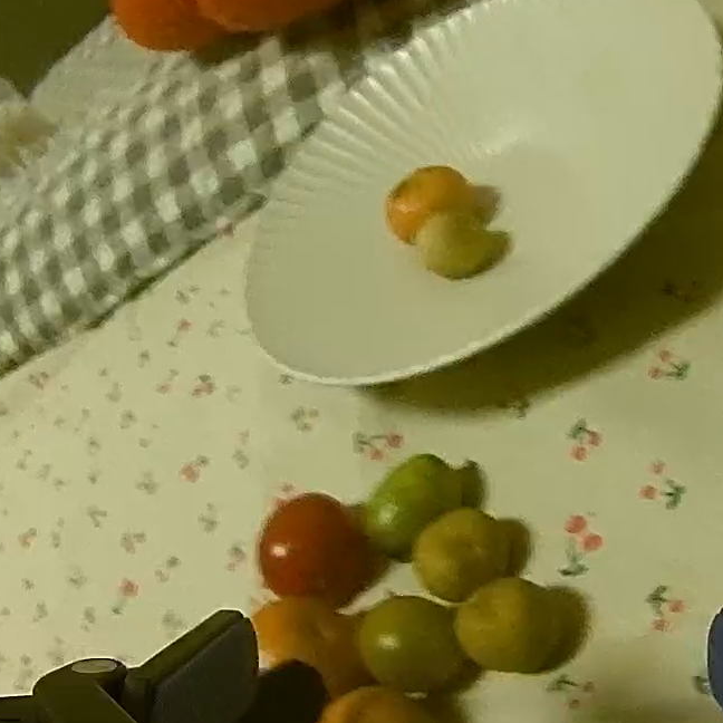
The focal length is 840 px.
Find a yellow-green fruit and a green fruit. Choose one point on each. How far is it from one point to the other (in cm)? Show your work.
Yellow-green fruit: pixel (511, 628), depth ≈ 21.1 cm
Green fruit: pixel (412, 649), depth ≈ 22.7 cm
Gap across the image ≈ 2.9 cm
Depth gap = 22.7 - 21.1 = 1.6 cm
Straight-line distance = √(gap across the image² + depth gap²) = √(2.9² + 1.6²) = 3.3 cm
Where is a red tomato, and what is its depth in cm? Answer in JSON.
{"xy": [312, 543], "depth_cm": 25.9}
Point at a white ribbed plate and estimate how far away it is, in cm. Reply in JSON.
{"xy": [572, 95], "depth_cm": 32.5}
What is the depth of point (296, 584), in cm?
26.0
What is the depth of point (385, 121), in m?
0.370
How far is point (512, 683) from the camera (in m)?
0.223
